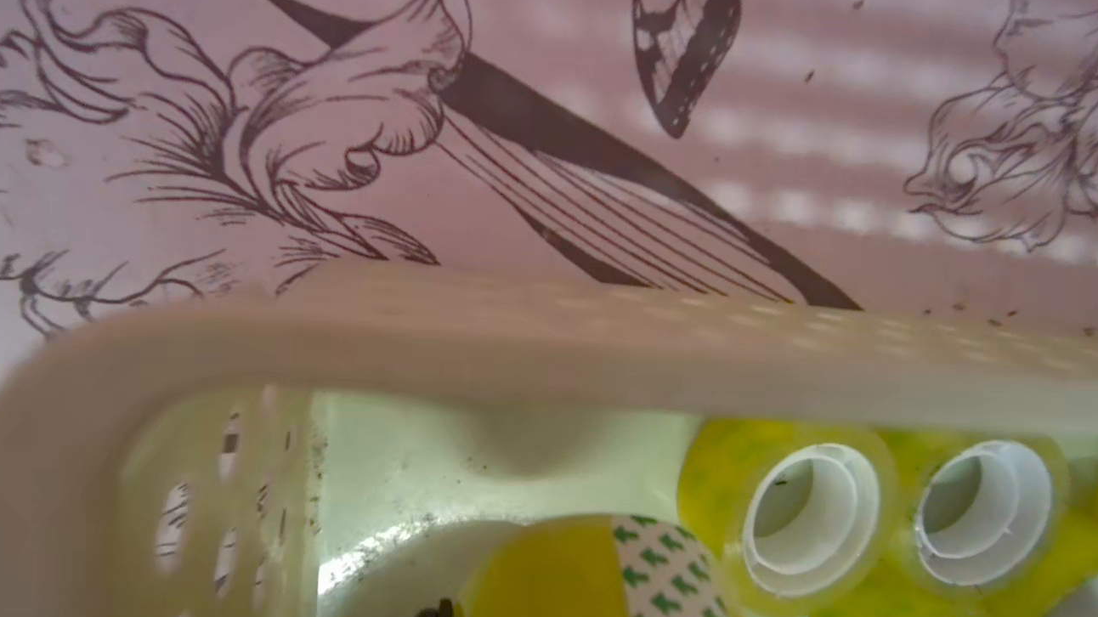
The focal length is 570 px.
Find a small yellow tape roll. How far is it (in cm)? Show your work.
Pixel: (789, 561)
Edges: (679, 513), (902, 526)
Size in the image = √((902 - 679)² + (526 - 513)²) = 223 px
True size ≈ 5.5 cm
Depth = focal length × true size / size in the image = 570 × 5.5 / 223 = 14.1 cm
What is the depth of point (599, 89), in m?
0.121
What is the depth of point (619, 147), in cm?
12.4
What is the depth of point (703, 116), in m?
0.125
